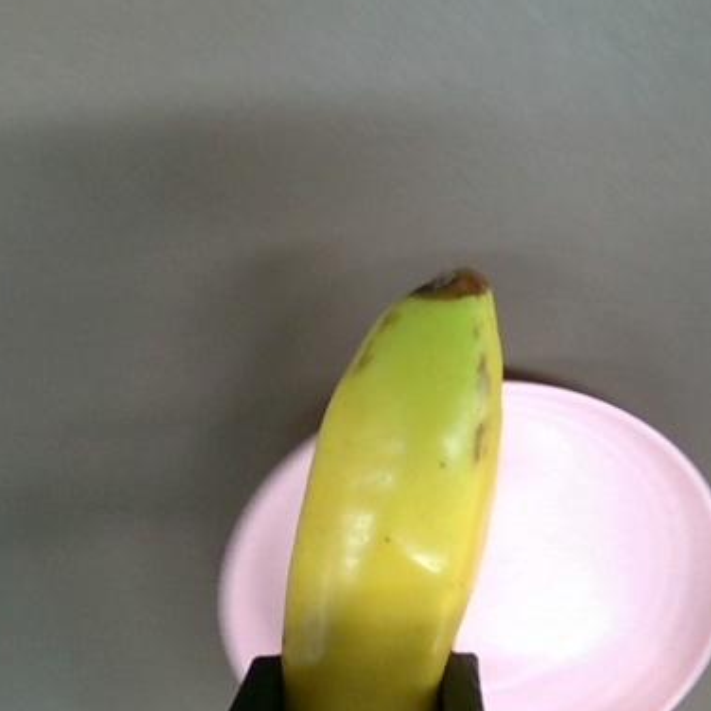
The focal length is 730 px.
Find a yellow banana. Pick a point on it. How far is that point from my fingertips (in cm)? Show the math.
Where the fingertips would meet: at (363, 693), depth ≈ 16.4 cm
Yellow banana: at (399, 490), depth ≈ 13.8 cm
Forward = object depth - fingertip depth = 13.8 - 16.4 = -2.6 cm
Right of the fingertips ≈ 0.9 cm
Down from the fingertips ≈ -4.8 cm
Total distance = sqrt(forward^2 + right^2 + down^2) = sqrt((-2.6)^2 + 0.9^2 + (-4.8)^2) = 5.5 cm
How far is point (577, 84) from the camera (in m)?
0.234
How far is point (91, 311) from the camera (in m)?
0.258
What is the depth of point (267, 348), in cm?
26.6
